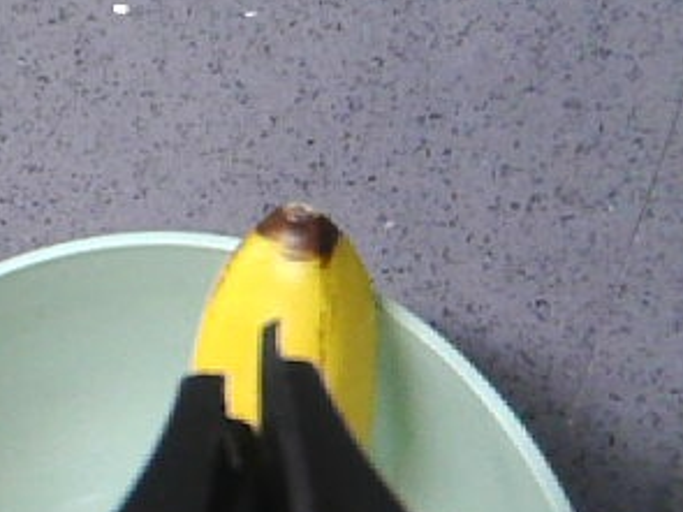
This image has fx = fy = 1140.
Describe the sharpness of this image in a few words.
Somewhat soft and low-resolution
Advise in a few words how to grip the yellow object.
Grip gently around its sides
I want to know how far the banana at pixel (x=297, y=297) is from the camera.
The depth is 22.4 cm.
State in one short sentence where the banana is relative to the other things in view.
The banana is in the pale green bowl, with its tip over the rim.
